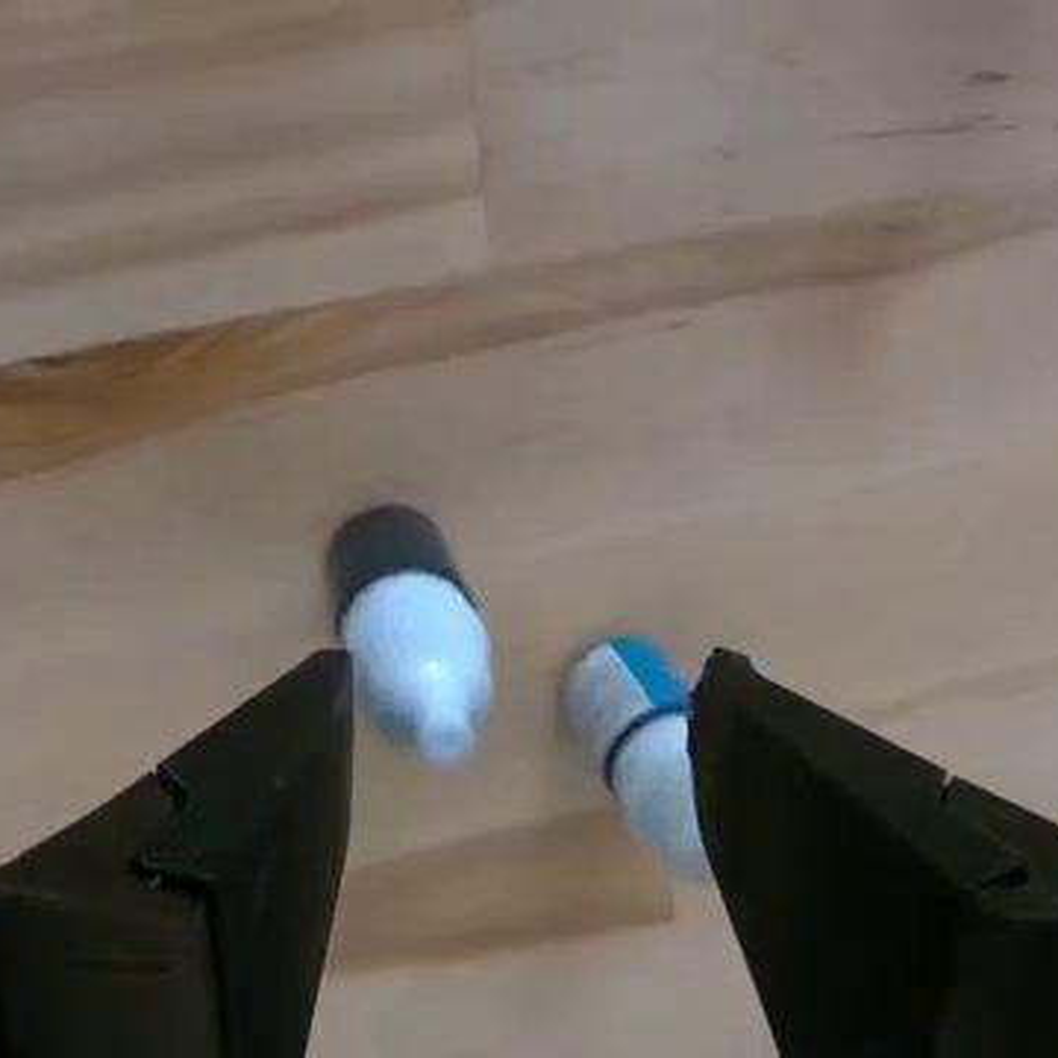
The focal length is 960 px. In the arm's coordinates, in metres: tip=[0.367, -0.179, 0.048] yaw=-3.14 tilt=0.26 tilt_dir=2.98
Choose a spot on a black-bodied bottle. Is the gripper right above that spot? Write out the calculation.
Black-bodied bottle: pixel (401, 612)
Going straight down, the gripper lands at: (462, 588)
Error right in the picture ≈ -0.014 m
Error up in the picture ≈ 0.008 m (measured in the arm's xy plane; from this camera angle, the point appears below the landing spot)
Picture right, in the arm's axes = (cos(yaw), sin(yaw)) = (cos(-3.14), sin(-3.14)) = (-1.000, -0.002)
Picture up, in the arm's axes = (-sin(yaw), cos(yaw)) = (0.002, -1.000)
Move = error right × picture right + error up × picture up = -0.014 × (-1.000, -0.002) + 0.008 × (0.002, -1.000) = (0.014, -0.008) m
Goal = tip + move = (0.367, -0.179) + (0.014, -0.008) = (0.381, -0.187) m
Length of the move = √(0.014² + (-0.008)²) = 0.016 m
Lined up (within 0.02 m)? 0.016 < 0.02, so yes
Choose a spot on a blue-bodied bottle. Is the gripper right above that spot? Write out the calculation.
Blue-bodied bottle: pixel (636, 733)
Going straight down, the gripper lands at: (462, 588)
Error right in the picture ≈ 0.021 m
Error up in the picture ≈ -0.018 m
Picture right, in the arm's axes = (cos(yaw), sin(yaw)) = (cos(-3.14), sin(-3.14)) = (-1.000, -0.002)
Picture up, in the arm's axes = (-sin(yaw), cos(yaw)) = (0.002, -1.000)
Move = error right × picture right + error up × picture up = 0.021 × (-1.000, -0.002) + (-0.018) × (0.002, -1.000) = (-0.021, 0.018) m
Goal = tip + move = (0.367, -0.179) + (-0.021, 0.018) = (0.346, -0.161) m
Length of the move = √((-0.021)² + 0.018²) = 0.028 m
Lined up (within 0.02 m)? 0.028 ≥ 0.02, so no
